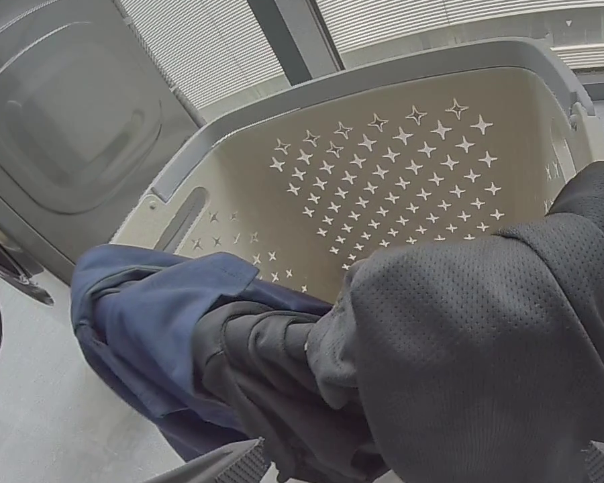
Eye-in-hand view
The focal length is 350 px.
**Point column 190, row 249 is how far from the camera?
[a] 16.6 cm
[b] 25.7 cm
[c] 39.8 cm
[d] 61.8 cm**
c

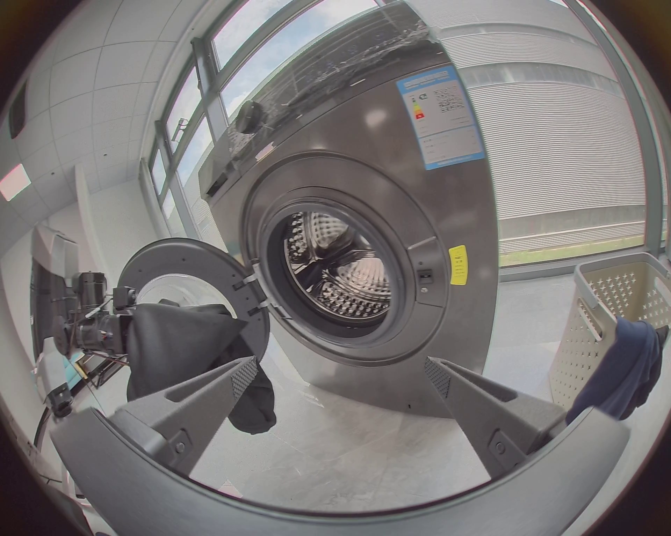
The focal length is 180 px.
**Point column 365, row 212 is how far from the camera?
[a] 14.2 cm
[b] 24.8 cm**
b

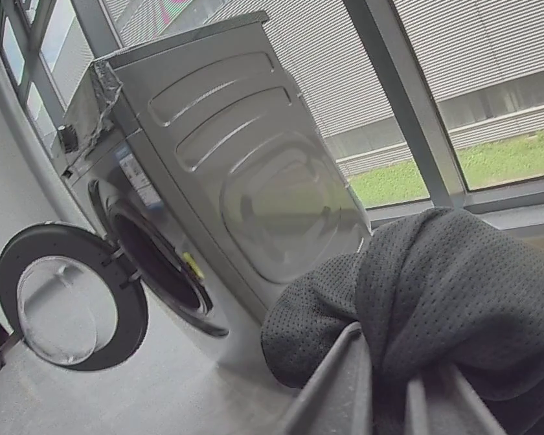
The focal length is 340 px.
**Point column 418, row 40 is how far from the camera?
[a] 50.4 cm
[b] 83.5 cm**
b

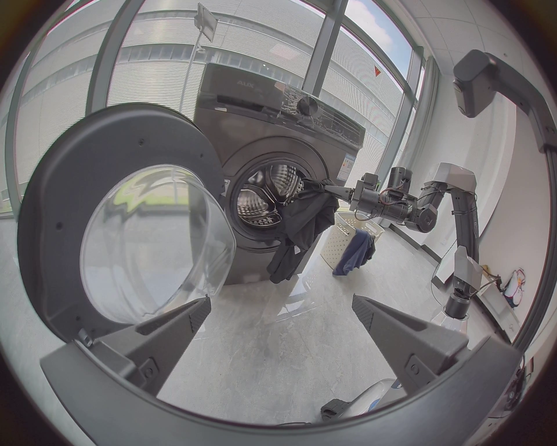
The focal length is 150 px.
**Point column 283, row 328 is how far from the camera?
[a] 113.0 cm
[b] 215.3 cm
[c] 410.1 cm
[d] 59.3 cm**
d

